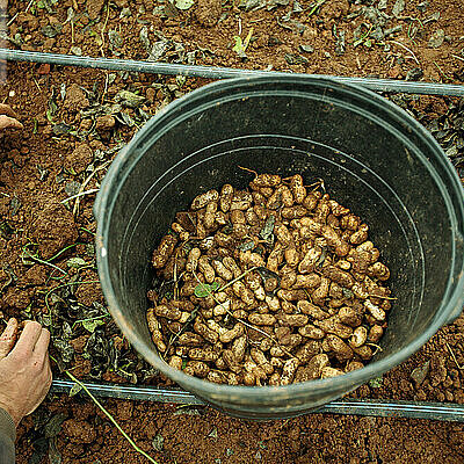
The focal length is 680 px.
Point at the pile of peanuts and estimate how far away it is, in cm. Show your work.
Position in the image: (267, 285)
Opposite edges: (149, 292), (388, 276)
Apparent span = sqrt((388 - 149)**2 + (292 - 276)**2) = 240 px
Real span ~ 29.6 cm
Distance from the camera = focal length * real span / apparent span = 680 * 29.6 / 240 = 83.9 cm
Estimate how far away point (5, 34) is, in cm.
107.1
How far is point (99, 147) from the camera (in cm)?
98.2
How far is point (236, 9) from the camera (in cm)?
107.7
